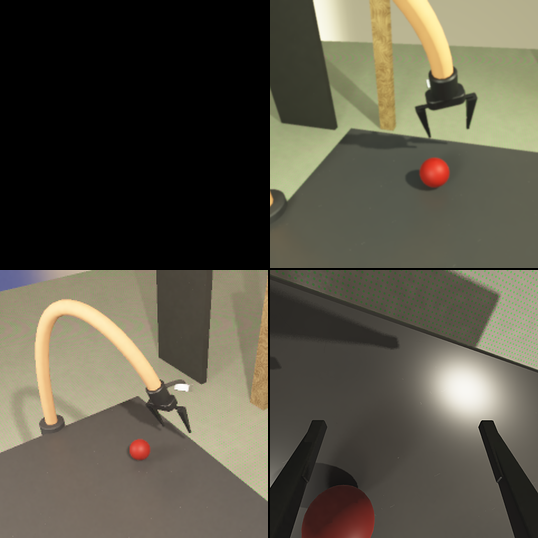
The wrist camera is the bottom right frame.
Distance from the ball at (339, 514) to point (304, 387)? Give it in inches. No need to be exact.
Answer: 4 in
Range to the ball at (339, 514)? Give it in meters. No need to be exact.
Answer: 0.17 m
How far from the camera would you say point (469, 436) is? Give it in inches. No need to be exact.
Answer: 9 in
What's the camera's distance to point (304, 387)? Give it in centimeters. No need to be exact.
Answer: 16 cm
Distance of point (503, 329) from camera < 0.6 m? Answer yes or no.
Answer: no
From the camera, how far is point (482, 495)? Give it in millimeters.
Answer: 282 mm
